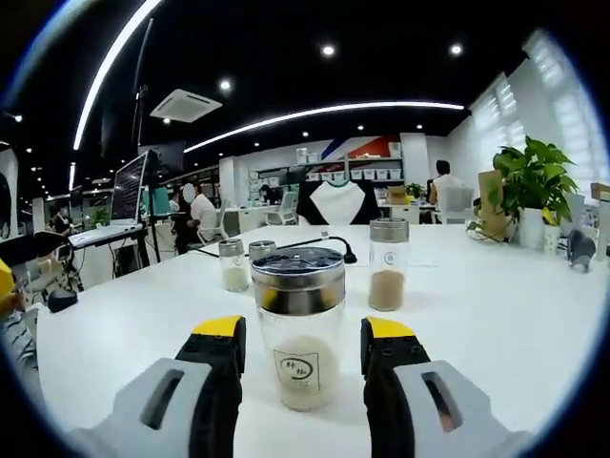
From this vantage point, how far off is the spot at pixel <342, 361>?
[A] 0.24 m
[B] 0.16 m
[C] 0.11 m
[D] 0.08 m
B
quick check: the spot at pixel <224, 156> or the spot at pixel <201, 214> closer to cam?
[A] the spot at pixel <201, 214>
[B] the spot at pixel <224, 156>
A
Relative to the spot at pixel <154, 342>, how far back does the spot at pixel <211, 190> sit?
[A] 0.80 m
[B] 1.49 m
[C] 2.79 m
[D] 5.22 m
D
